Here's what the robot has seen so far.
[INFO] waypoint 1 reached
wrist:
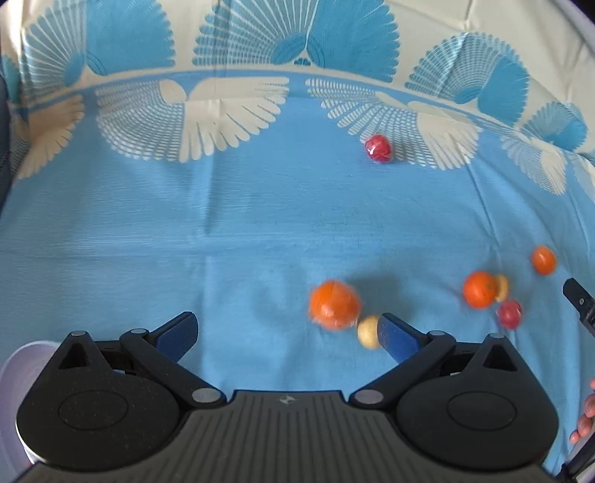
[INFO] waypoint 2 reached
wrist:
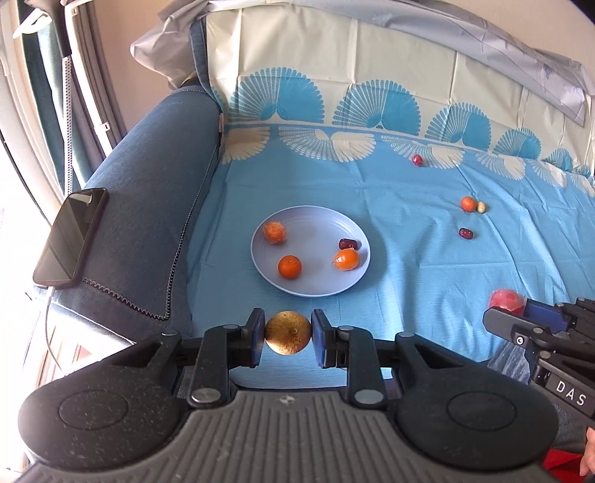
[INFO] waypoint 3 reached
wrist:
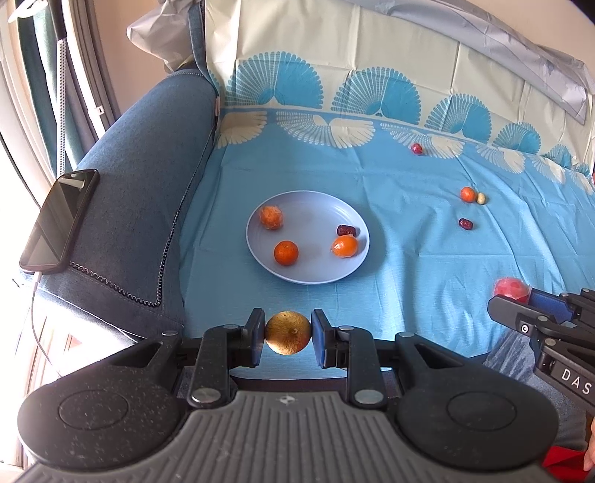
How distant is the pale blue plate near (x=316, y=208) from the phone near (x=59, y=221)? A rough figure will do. 412 mm
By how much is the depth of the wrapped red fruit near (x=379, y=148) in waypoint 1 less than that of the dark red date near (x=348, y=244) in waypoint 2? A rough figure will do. 198 mm
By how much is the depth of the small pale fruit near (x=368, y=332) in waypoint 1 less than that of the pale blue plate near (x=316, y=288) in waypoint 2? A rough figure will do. 226 mm
